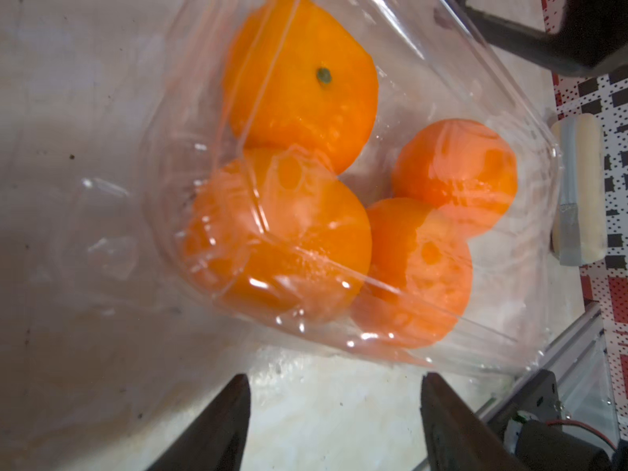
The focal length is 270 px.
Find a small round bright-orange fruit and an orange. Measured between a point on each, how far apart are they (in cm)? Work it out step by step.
Small round bright-orange fruit: pixel (422, 258), depth: about 12.8 cm
Orange: pixel (456, 165), depth: about 15.1 cm
Difference in the image plane: about 5.4 cm
Depth difference = 15.1 - 12.8 = 2.3 cm
Distance = sqrt(difference in the image plane^2 + depth difference^2) = sqrt(5.4^2 + 2.3^2) = 5.9 cm
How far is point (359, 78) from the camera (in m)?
0.124
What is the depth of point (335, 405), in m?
0.169
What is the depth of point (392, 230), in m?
0.130
